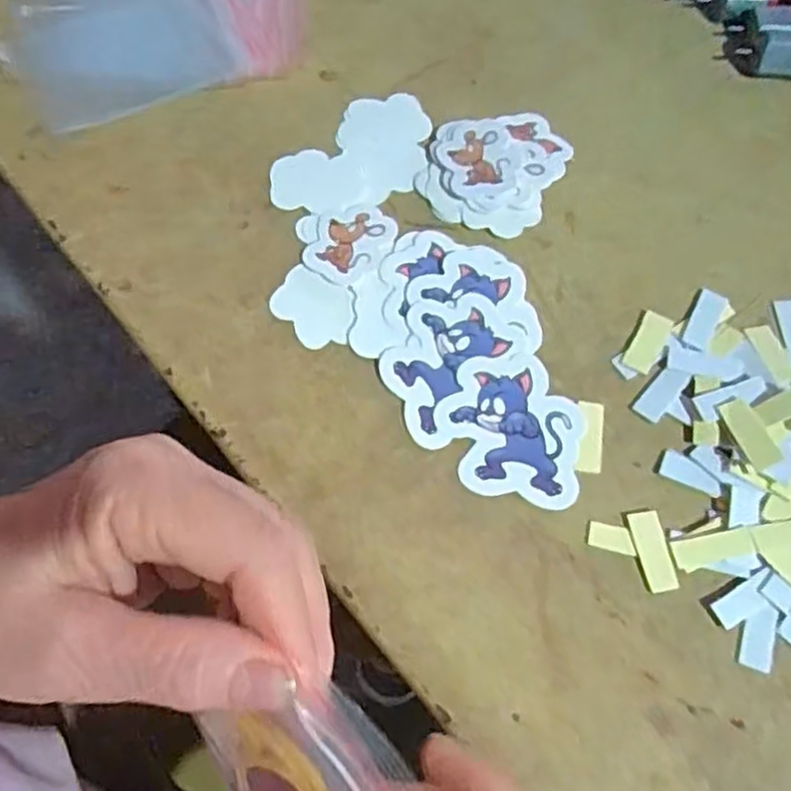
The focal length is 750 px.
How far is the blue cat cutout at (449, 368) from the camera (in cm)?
29.6
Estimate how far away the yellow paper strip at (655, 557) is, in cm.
26.7
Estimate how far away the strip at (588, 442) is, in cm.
28.6
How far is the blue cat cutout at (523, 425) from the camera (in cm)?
28.6
